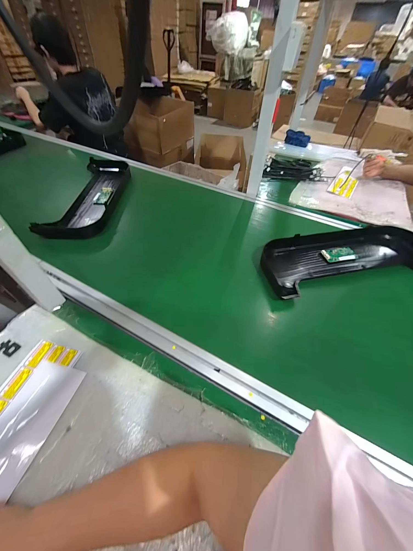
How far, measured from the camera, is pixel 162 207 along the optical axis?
0.79 meters

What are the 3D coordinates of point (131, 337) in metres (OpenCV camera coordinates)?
(-0.156, 0.129, 0.449)

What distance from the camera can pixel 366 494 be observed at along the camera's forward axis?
4.01 inches

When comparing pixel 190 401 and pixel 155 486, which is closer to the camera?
pixel 155 486

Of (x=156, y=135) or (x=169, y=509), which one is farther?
(x=156, y=135)

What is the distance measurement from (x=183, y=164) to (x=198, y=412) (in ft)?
5.55

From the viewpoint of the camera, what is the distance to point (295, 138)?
48.55 inches

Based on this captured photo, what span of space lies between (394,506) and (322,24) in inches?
63.10

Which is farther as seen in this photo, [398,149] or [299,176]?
[398,149]

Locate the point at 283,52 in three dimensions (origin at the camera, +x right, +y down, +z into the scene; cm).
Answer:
(19.5, -56.6, 54.8)

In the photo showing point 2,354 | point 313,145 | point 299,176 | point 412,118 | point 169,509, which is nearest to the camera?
point 169,509

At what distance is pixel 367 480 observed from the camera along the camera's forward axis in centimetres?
11.1

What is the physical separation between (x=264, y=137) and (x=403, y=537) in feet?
2.80

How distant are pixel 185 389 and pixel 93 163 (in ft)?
3.33

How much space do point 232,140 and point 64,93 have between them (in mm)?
1568

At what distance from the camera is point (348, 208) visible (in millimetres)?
782

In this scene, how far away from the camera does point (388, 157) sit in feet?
3.74

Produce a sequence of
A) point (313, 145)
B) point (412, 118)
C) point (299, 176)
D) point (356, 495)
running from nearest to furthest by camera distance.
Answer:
1. point (356, 495)
2. point (299, 176)
3. point (313, 145)
4. point (412, 118)

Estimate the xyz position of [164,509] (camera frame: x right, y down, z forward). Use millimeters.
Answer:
(-47, 262, 241)

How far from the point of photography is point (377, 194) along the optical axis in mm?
870

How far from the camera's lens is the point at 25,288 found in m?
0.41

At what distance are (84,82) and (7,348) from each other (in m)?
1.59

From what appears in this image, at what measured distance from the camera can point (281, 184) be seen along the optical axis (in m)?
0.94
